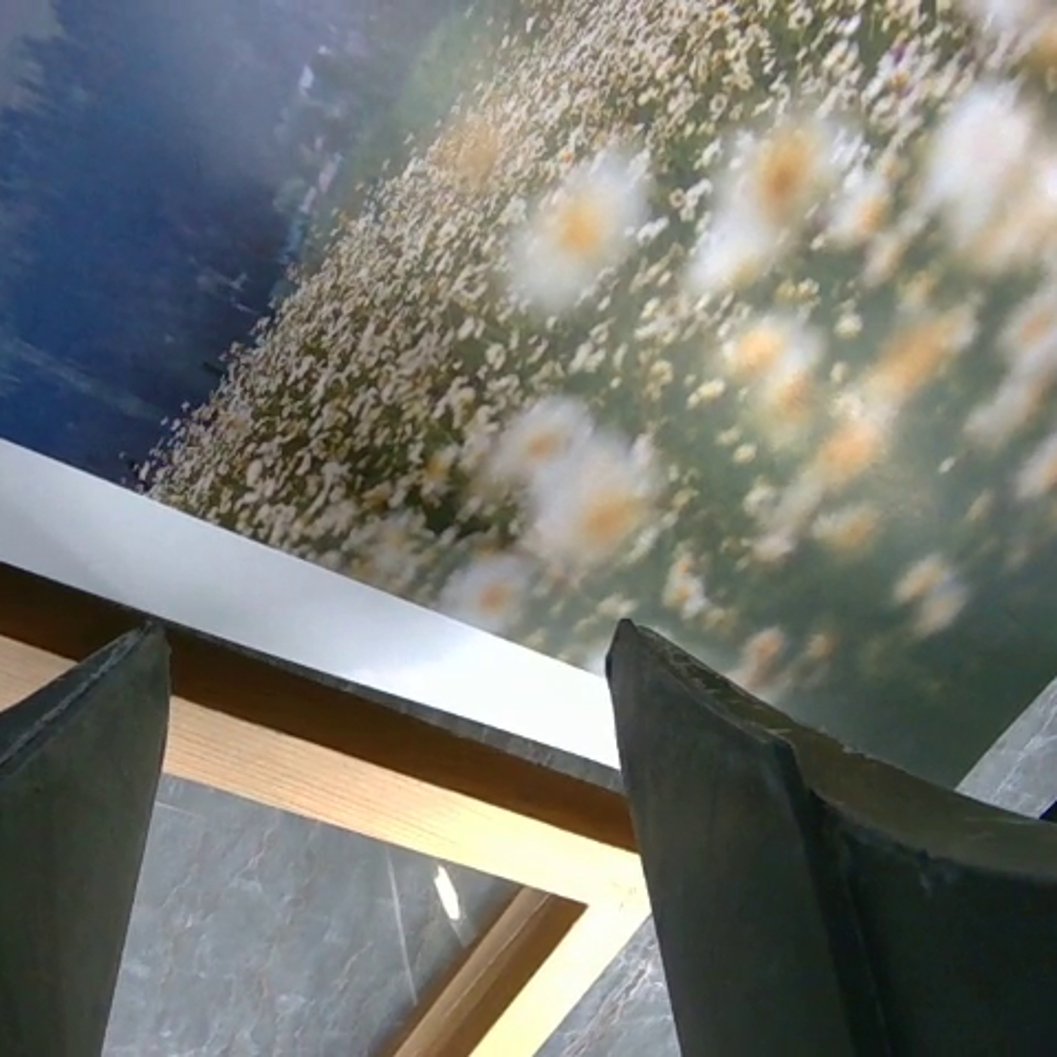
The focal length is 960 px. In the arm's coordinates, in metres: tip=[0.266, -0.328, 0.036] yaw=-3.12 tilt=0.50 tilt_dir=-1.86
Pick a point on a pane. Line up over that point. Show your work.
Pane: at (747, 324)
Going straight down, the gripper lands at: (373, 597)
Gap right in the image ≈ 0.061 m
Gap up in the image ≈ 0.046 m
Image right, in the arm's axes = (cos(yaw), sin(yaw)) = (cos(-3.12), sin(-3.12)) = (-1.000, -0.022)
Image up, in the arm's axes = (-sin(yaw), cos(yaw)) = (0.022, -1.000)
Move = gap right * image right + gap up * image up = 0.061 * (-1.000, -0.022) + 0.046 * (0.022, -1.000) = (-0.060, -0.047) m
New position = tip + move = (0.266, -0.328) + (-0.060, -0.047) = (0.206, -0.375) m
Distance to move = sqrt((-0.060)^2 + (-0.047)^2) = 0.076 m
Lined up before moving (within 0.02 m)? 0.076 >= 0.02, so no
